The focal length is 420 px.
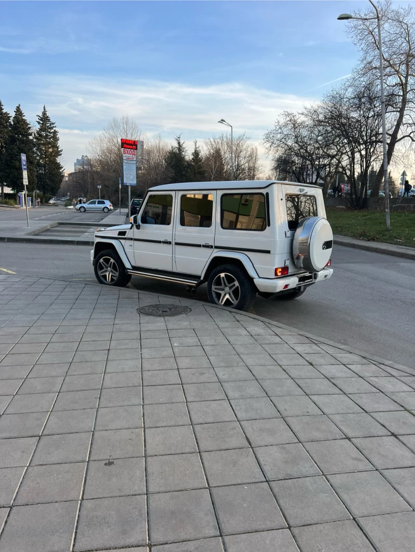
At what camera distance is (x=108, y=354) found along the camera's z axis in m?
4.42

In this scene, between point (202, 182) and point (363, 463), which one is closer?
point (363, 463)

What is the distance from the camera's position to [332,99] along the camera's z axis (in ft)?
109

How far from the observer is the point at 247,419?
3.17m

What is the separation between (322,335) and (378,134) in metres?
29.3

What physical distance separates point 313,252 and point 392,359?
1.88 m

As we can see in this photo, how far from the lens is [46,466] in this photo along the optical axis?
8.46ft

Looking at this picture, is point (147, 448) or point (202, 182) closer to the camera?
point (147, 448)

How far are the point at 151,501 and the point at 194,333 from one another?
2904 millimetres

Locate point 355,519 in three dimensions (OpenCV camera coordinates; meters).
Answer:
(0.78, 1.28, 2.20)

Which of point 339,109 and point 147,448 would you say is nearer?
point 147,448

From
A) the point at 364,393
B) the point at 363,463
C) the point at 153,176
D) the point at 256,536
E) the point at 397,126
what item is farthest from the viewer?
the point at 153,176

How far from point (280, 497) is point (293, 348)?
8.17 feet

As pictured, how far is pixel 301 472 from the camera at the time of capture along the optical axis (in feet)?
8.41

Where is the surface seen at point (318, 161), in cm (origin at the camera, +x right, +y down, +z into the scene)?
(993, -1019, 3725)

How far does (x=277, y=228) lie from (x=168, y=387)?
3084 millimetres

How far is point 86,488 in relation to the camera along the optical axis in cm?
239

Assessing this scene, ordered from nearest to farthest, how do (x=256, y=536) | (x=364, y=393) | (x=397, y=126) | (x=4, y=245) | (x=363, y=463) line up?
(x=256, y=536), (x=363, y=463), (x=364, y=393), (x=4, y=245), (x=397, y=126)

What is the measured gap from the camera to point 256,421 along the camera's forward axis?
3143mm

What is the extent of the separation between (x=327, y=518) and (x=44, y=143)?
80957mm

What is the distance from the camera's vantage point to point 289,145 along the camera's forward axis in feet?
129

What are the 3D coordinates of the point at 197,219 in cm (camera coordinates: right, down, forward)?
(-16, -92, 679)

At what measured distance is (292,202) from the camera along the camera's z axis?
20.4ft
